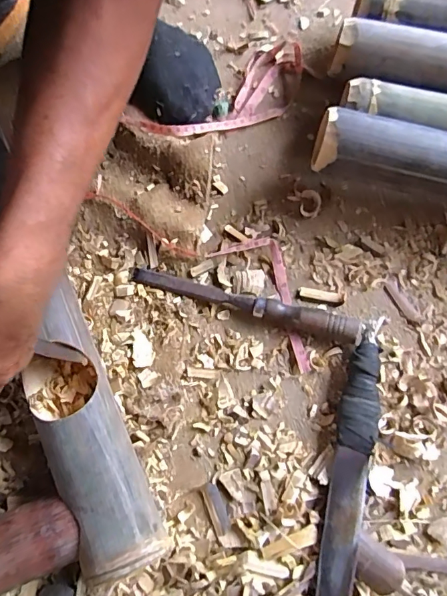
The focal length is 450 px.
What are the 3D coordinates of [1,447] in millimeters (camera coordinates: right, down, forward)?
(-218, 147, 421)

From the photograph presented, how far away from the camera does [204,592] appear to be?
398mm

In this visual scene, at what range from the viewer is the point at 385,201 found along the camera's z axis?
51.7cm

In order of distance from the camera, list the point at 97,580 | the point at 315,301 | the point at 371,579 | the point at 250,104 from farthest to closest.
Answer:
1. the point at 250,104
2. the point at 315,301
3. the point at 371,579
4. the point at 97,580

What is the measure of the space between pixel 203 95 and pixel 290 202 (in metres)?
0.16

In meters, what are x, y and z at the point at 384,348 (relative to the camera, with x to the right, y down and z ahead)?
(0.165, 0.053, 0.472)

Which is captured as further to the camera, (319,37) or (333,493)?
(319,37)

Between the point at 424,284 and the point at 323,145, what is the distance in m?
0.18

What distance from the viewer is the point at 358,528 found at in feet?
1.33

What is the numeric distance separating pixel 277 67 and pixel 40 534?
21.91 inches

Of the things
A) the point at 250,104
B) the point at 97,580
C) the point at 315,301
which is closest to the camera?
the point at 97,580

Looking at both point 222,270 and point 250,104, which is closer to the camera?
point 222,270

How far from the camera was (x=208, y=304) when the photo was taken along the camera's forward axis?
47.7 cm

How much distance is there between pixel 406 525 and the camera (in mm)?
421

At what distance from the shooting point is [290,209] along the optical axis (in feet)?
1.68

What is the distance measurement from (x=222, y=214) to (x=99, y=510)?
12.81 inches

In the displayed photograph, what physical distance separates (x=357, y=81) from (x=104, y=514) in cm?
47.4

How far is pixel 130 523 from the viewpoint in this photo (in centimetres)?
35.4

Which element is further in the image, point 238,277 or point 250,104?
point 250,104

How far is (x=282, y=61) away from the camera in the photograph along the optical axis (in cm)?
56.3

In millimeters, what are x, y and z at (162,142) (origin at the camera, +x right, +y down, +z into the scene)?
(-68, -171, 500)

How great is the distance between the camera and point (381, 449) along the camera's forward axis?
440 mm

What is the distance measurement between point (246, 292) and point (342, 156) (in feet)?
0.53
